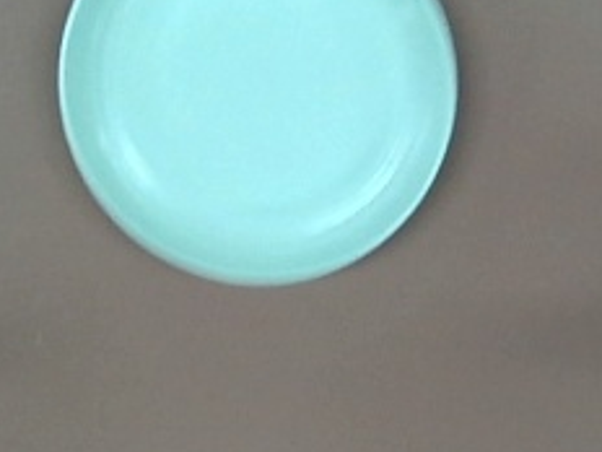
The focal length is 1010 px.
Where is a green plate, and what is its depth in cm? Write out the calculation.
Pixel: (258, 63)
Edges: (60, 81), (455, 81)
Size in the image = 455 - 60 = 395 px
Physical size: about 19.8 cm
Distance = focal length * physical size / size in the image = 1010 * 19.8 / 395 = 50.6 cm
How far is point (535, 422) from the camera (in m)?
0.591
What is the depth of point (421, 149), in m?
0.522
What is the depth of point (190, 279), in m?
0.565
